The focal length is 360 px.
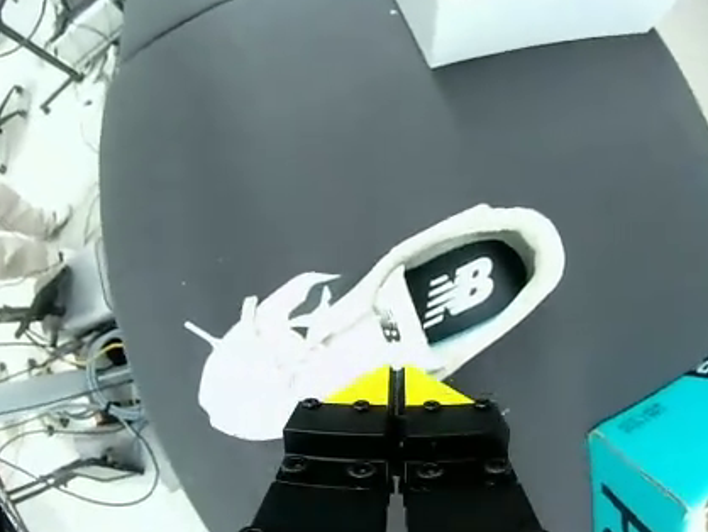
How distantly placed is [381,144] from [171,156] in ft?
0.720

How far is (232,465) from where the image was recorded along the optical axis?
1.005 feet

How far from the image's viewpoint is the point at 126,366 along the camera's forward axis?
0.946 metres

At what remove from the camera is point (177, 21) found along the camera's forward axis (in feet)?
1.127

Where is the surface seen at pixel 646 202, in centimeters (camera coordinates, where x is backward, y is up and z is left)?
(-25.1, 5.5, -27.2)

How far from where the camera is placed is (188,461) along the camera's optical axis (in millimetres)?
315

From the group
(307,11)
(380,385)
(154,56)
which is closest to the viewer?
(380,385)

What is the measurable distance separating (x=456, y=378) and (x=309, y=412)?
21.7cm

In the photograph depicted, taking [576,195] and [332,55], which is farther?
[332,55]

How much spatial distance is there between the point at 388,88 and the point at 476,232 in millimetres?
171

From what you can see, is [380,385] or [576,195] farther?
[576,195]

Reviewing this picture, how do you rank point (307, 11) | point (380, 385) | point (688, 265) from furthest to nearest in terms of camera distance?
point (307, 11)
point (688, 265)
point (380, 385)

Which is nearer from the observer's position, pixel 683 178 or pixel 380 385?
pixel 380 385

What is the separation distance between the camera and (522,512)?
0.177 ft

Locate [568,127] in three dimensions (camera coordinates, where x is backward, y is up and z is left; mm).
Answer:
(-266, 125, -192)

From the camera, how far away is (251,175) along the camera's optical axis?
31.1 cm

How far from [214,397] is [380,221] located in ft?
0.637

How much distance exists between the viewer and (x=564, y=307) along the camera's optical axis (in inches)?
10.37

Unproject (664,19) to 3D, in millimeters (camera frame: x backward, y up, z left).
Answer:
(-240, 311, -386)

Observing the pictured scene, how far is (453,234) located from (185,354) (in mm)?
272

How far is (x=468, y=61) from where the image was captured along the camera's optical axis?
283mm

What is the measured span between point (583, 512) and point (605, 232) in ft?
0.956

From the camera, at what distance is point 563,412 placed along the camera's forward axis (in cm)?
25.9
